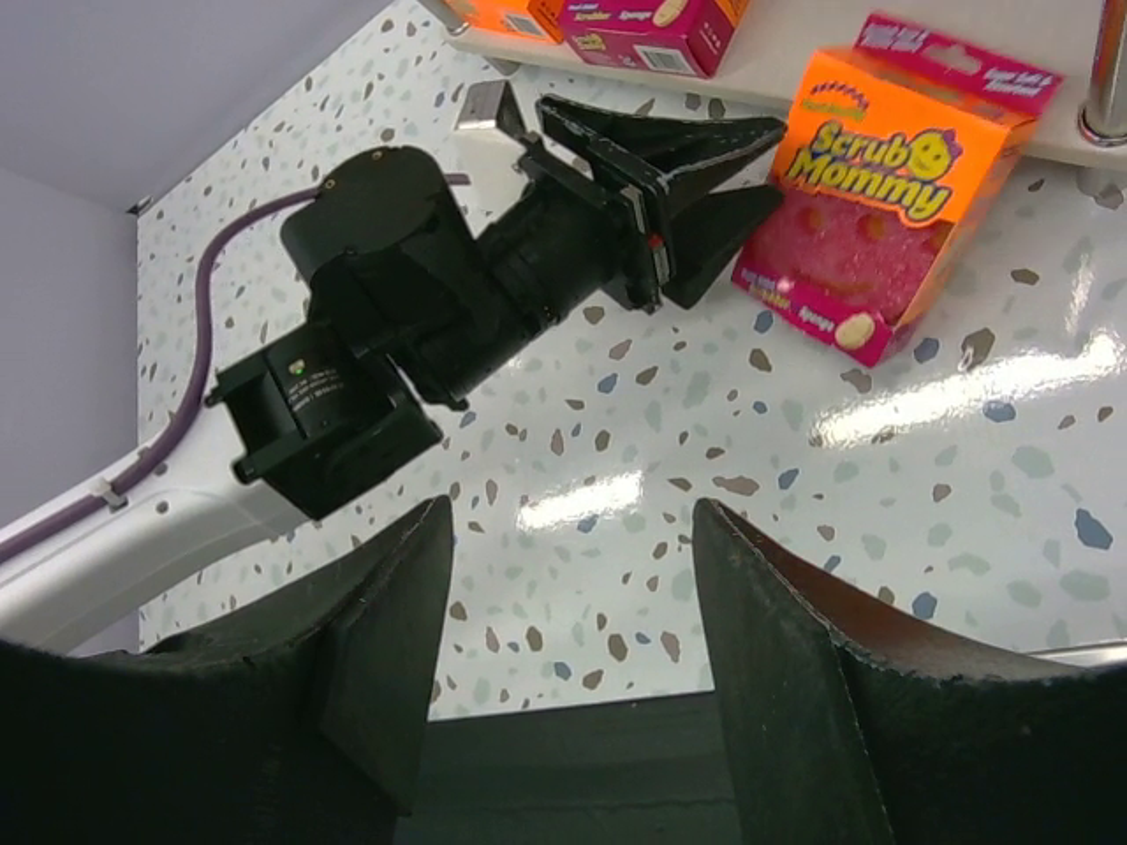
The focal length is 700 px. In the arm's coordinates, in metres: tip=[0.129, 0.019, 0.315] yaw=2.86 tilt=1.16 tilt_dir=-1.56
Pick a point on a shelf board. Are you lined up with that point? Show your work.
Shelf board: at (1050, 34)
Going straight down, the gripper lands at: (865, 552)
Error right in the image ≈ 0.116 m
Error up in the image ≈ 0.241 m
Image right, in the arm's axes = (cos(yaw), sin(yaw)) = (cos(2.86), sin(2.86)) = (-0.961, 0.278)
Image up, in the arm's axes = (-sin(yaw), cos(yaw)) = (-0.278, -0.961)
Move = error right × image right + error up × image up = 0.116 × (-0.961, 0.278) + 0.241 × (-0.278, -0.961) = (-0.178, -0.199) m
Goal = tip + move = (0.129, 0.019) + (-0.178, -0.199) = (-0.049, -0.180) m
Length of the move = √((-0.178)² + (-0.199)²) = 0.267 m
Lined up (within 0.02 m)? 0.267 ≥ 0.02, so no
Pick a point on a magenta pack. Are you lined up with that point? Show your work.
Magenta pack: at (666, 36)
Going straight down, the gripper lands at: (865, 552)
Error right in the image ≈ -0.063 m
Error up in the image ≈ 0.292 m
Image right, in the arm's axes = (cos(yaw), sin(yaw)) = (cos(2.86), sin(2.86)) = (-0.961, 0.278)
Image up, in the arm's axes = (-sin(yaw), cos(yaw)) = (-0.278, -0.961)
Move = error right × image right + error up × image up = -0.063 × (-0.961, 0.278) + 0.292 × (-0.278, -0.961) = (-0.021, -0.298) m
Goal = tip + move = (0.129, 0.019) + (-0.021, -0.298) = (0.108, -0.279) m
Length of the move = √((-0.021)² + (-0.298)²) = 0.299 m
Lined up (within 0.02 m)? 0.299 ≥ 0.02, so no
